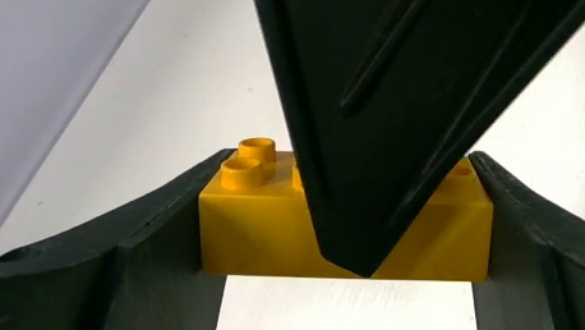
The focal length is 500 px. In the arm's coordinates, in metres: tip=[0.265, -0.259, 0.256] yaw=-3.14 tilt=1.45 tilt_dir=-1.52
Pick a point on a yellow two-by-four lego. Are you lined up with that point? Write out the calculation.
Yellow two-by-four lego: pixel (258, 220)
Where the gripper would land if it went straight down: (470, 306)
Gap right in the picture: about -0.007 m
Gap up in the picture: about -0.028 m, ignoring height (the point only appears above the landing spot because of the viewpoint)
Picture right, in the arm's axes = (cos(yaw), sin(yaw)) = (cos(-3.14), sin(-3.14)) = (-1.000, -0.002)
Picture up, in the arm's axes = (-sin(yaw), cos(yaw)) = (0.002, -1.000)
Move = gap right * picture right + gap up * picture up = -0.007 * (-1.000, -0.002) + (-0.028) * (0.002, -1.000) = (0.007, 0.028) m
Goal = tip + move = (0.265, -0.259) + (0.007, 0.028) = (0.272, -0.231) m
Length of the move = sqrt(0.007^2 + 0.028^2) = 0.029 m
Lined up (within 0.02 m)? 0.029 >= 0.02, so no
